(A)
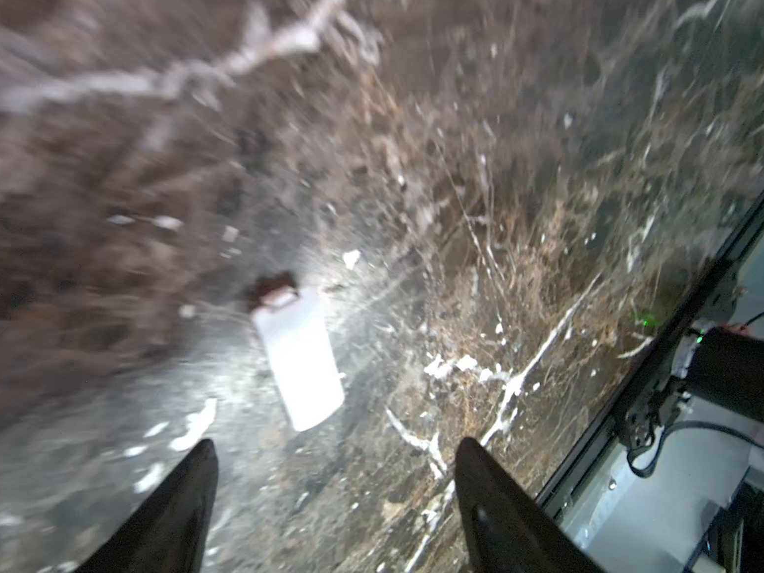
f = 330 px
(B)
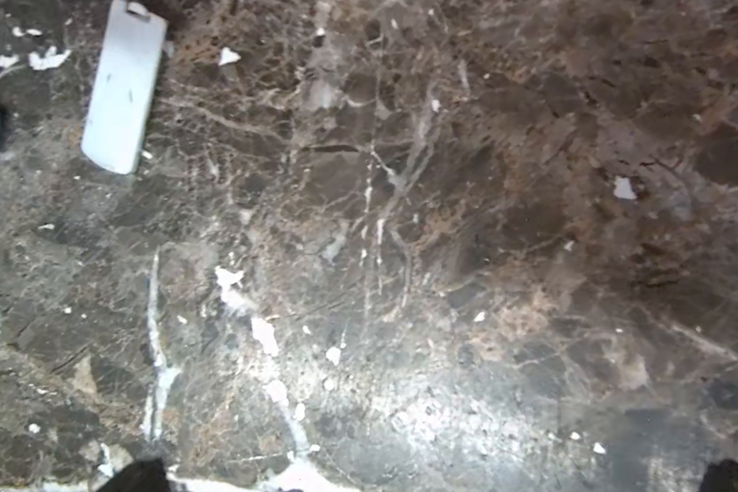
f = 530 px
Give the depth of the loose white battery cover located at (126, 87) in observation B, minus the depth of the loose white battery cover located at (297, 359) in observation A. 7.4 cm
